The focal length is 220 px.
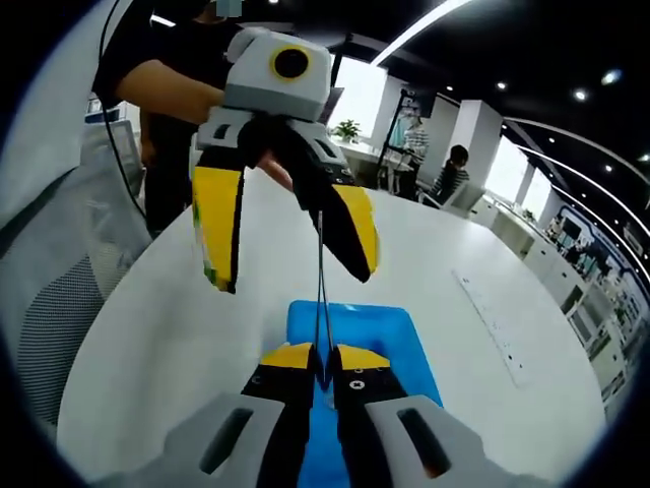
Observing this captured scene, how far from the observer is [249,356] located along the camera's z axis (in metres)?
0.178

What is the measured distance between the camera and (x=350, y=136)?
287.8 centimetres

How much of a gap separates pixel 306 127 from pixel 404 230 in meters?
0.448

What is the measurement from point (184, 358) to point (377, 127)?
4.621 metres

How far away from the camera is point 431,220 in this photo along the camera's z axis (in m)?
0.673

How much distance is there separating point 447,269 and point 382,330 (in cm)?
28.3

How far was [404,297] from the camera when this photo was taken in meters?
0.308

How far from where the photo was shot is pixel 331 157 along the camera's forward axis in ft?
0.419

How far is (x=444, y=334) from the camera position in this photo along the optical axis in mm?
255

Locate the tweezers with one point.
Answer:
(322, 295)

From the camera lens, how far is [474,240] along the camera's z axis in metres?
0.651

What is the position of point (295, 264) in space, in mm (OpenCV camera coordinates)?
(-47, 24, 313)

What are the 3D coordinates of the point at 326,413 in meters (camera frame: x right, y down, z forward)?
(0.000, 0.143, 0.147)

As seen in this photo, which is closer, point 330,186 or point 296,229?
point 330,186

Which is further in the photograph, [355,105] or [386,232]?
[355,105]

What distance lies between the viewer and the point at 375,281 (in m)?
0.324

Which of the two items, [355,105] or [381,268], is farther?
[355,105]

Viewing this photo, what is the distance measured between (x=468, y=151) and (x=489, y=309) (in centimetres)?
409.5
